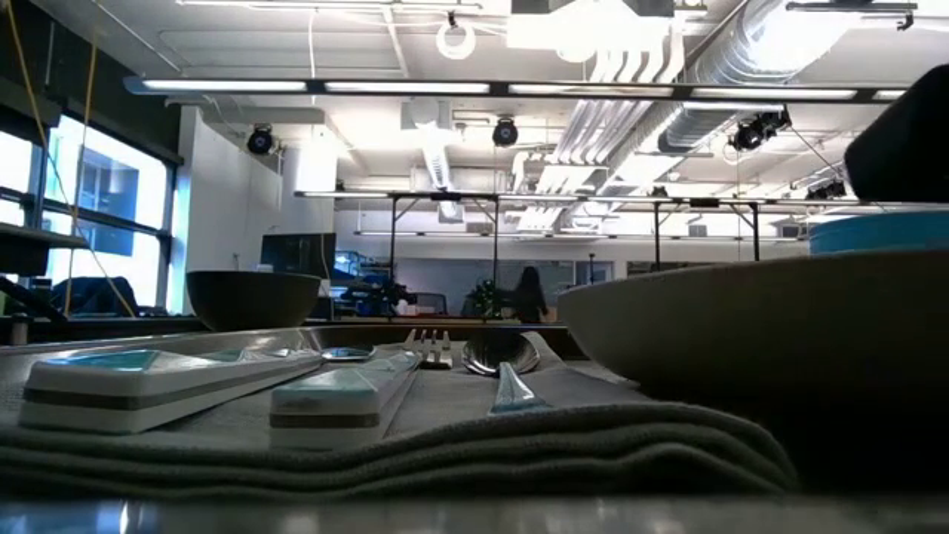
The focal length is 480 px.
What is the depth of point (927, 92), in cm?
13.7
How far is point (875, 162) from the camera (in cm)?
15.3
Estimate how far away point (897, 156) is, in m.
0.143
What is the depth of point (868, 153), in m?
0.156
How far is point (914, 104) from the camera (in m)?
0.138
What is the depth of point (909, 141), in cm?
13.9
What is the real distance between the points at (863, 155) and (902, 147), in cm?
1.7
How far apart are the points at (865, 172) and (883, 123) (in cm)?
1.6
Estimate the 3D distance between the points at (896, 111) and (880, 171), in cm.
1.8
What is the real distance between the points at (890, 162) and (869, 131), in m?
0.016
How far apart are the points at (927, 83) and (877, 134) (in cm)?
1.8
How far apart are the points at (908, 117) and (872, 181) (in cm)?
2.2
